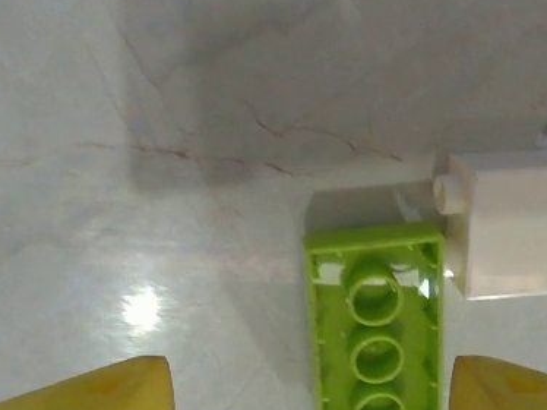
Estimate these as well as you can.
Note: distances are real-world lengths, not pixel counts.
Straight-line distance, pixel (38, 359) to pixel (135, 359): 7.1 centimeters.
The Euclidean distance from pixel (247, 9) to pixel (474, 237) measures 7.1 centimeters.
From the viewpoint of this photo, pixel (135, 359) is 9.0 centimeters away.
The depth at pixel (247, 9) is 12.4 centimeters.
The image puts pixel (297, 161) at a depth of 13.5 centimeters.
As far as I can tell, pixel (38, 359) is 14.9 centimeters from the camera.
